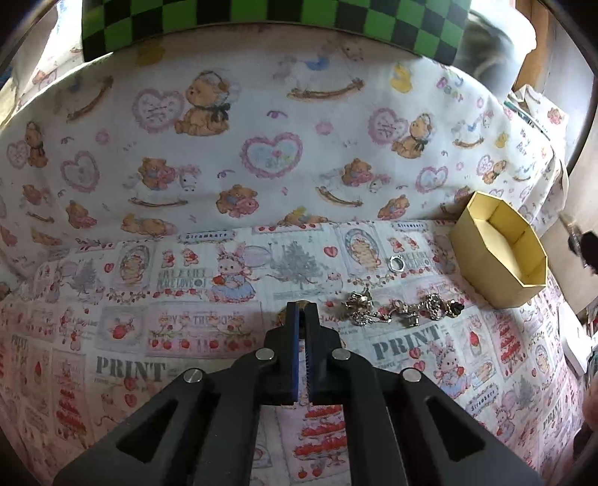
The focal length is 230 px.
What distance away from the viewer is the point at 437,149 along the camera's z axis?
0.455 feet

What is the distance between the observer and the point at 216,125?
0.339ft

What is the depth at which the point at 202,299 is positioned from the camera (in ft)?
0.43

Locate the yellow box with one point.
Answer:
(496,250)

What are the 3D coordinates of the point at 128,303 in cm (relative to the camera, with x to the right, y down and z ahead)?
(-11.3, 3.5, 12.0)

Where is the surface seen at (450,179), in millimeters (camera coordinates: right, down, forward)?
(139, -64, 167)

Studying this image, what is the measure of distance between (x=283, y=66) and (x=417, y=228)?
0.573ft

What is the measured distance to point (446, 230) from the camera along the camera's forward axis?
201 mm

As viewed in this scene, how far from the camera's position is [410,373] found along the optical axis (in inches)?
2.49

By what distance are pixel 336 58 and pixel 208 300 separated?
153 millimetres

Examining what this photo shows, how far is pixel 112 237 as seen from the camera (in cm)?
14.2

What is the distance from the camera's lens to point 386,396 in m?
0.06

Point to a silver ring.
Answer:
[397, 264]

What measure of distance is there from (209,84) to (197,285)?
117mm

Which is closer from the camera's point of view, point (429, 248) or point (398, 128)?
point (398, 128)

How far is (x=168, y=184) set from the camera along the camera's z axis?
4.86 inches

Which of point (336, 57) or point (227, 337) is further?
point (227, 337)

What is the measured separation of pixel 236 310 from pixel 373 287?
0.09 metres

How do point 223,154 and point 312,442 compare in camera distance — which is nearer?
point 312,442
